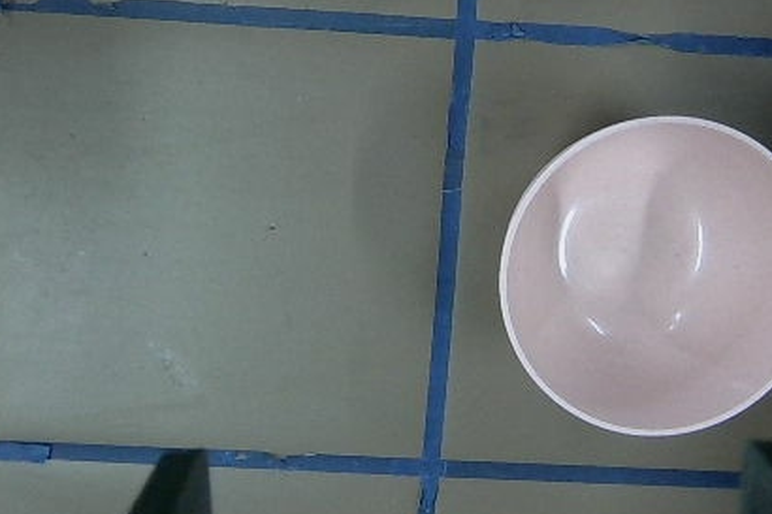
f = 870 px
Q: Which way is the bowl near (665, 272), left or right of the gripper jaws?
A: right
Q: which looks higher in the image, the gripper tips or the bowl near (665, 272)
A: the bowl near (665, 272)
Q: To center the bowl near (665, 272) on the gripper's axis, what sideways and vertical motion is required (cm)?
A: right: 12.4 and down: 3.3
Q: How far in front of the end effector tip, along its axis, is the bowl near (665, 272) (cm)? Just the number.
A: 29.7
